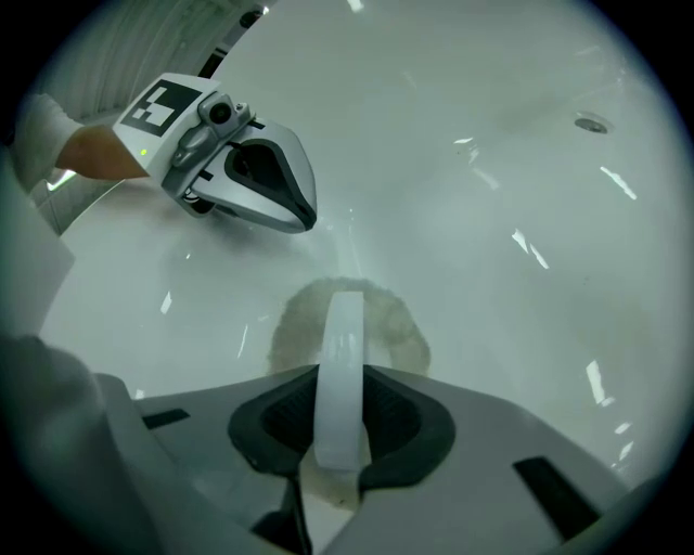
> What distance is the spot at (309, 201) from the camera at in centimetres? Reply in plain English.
From the viewpoint of this photo, the spot at (309, 201) is 11.9 centimetres away.
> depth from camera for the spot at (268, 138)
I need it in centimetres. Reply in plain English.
The photo places the spot at (268, 138) at a depth of 9.7 centimetres.
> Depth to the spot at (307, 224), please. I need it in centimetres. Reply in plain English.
In camera coordinates, the spot at (307, 224) has a depth of 12.4 centimetres.
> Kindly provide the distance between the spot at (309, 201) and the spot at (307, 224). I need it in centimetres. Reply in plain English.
The actual distance between the spot at (309, 201) and the spot at (307, 224) is close to 1.9 centimetres.
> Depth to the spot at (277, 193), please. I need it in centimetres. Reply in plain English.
Judging by eye, the spot at (277, 193) is 10.9 centimetres from the camera.
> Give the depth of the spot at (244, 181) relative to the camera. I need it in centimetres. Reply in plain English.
Measured from the camera, the spot at (244, 181) is 10.1 centimetres away.
